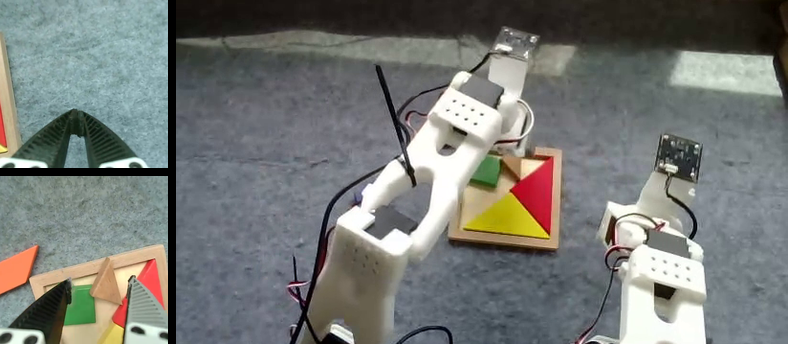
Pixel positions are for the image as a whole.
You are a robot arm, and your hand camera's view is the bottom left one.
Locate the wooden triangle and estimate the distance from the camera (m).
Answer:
(106, 282), 0.138 m

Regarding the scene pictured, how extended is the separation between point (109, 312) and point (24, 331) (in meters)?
0.095

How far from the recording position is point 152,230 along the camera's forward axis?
14.5 cm

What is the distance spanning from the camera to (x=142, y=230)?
14.4cm

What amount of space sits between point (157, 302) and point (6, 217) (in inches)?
5.25

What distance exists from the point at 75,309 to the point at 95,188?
0.352ft

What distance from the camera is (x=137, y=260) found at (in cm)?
13.9

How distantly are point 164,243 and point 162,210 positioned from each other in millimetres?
30

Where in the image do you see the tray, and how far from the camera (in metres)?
[73, 271], 0.139 metres

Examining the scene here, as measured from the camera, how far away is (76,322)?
5.63 inches

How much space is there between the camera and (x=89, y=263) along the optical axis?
0.139m

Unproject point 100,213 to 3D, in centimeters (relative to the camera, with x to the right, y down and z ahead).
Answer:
(1.4, -4.1, 14.1)

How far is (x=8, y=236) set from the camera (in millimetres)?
140

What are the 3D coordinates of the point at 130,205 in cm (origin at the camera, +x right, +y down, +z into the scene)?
(4.1, -4.8, 14.1)

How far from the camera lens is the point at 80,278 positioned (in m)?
0.145

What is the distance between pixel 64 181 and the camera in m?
0.136
